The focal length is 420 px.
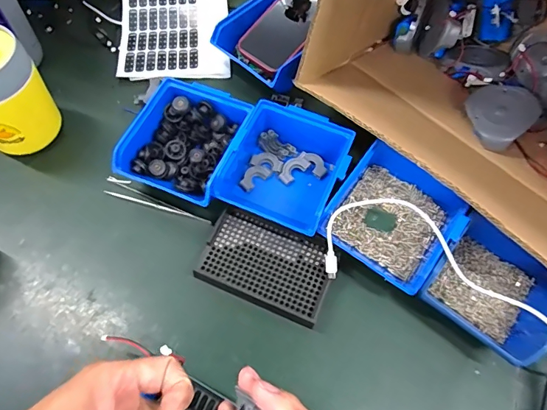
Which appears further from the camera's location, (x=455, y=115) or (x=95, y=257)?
(x=455, y=115)

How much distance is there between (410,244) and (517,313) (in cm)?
12.2

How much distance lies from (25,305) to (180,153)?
0.766 ft

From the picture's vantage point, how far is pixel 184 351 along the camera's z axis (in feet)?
1.388

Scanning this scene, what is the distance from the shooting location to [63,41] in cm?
60.8

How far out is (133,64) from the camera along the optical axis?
22.78 inches

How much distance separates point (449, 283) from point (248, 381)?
0.275 meters

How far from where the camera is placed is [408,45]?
56.1 cm

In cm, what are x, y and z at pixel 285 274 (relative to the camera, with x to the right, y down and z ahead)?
(1.1, 7.3, 44.4)

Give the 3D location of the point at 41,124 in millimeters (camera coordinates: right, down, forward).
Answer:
(-279, -97, 481)

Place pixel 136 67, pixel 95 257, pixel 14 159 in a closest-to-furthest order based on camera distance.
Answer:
pixel 95 257
pixel 14 159
pixel 136 67

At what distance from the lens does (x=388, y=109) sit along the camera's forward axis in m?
0.488

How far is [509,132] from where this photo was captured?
0.481 m

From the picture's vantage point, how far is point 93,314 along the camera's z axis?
422mm

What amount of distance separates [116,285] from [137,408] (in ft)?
0.600

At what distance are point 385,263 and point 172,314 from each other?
0.753 ft

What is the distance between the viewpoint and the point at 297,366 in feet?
1.382

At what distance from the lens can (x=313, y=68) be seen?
1.579 ft

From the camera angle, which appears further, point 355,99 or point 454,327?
point 355,99

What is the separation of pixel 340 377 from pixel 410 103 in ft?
1.068

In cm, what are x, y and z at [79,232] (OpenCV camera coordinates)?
(-22.6, 3.1, 47.2)

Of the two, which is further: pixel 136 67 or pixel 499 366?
pixel 136 67

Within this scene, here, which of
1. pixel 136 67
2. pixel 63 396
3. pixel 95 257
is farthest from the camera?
pixel 136 67
